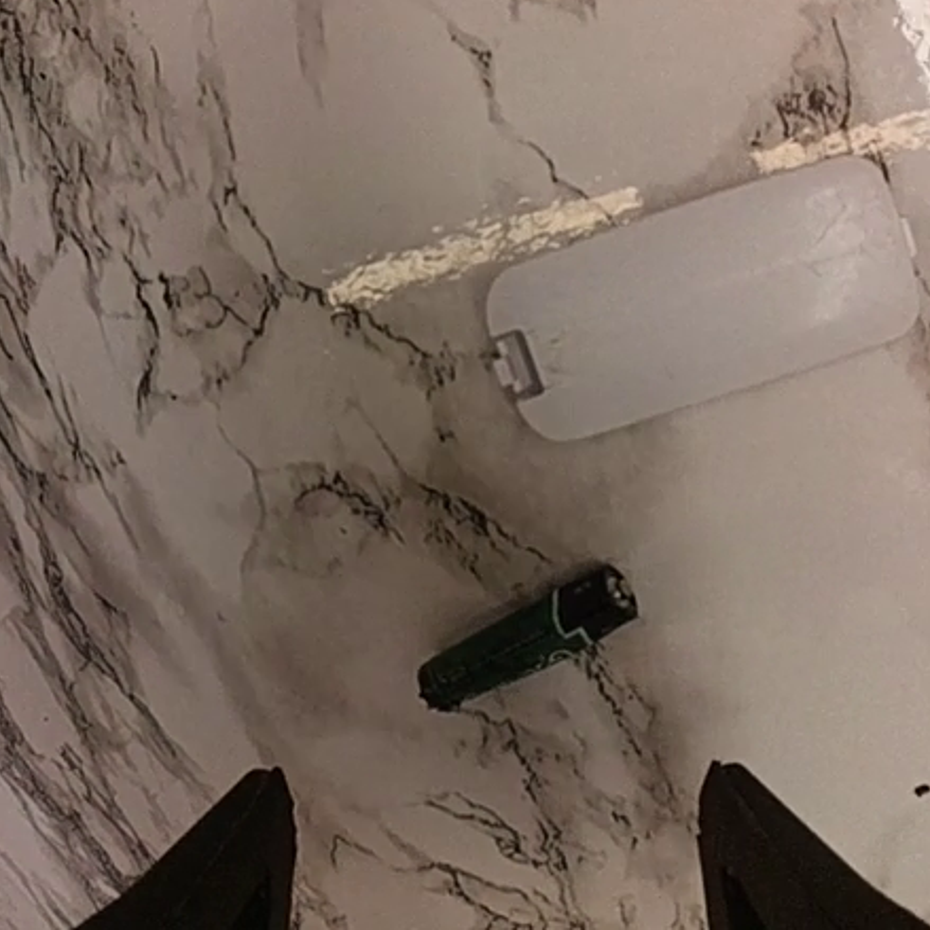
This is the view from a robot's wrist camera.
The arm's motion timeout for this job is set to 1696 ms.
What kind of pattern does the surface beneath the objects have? Dark marble-like veins
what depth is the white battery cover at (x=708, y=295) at about 0.095 metres
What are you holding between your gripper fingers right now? Nothing, the gripper is empty
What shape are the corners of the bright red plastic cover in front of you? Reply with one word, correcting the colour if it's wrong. White
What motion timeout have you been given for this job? 1696 ms
